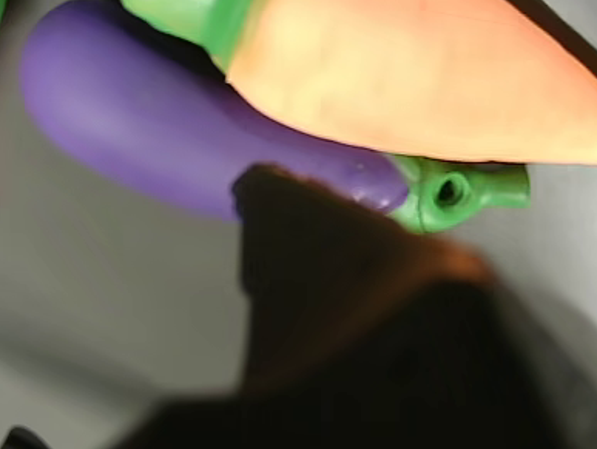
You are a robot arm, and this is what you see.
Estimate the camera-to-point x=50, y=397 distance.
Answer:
13.1 inches.
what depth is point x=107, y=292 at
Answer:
10.6 inches.
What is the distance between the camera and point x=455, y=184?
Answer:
7.2 inches.
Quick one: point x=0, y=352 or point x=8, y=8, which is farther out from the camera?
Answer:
Point x=0, y=352.
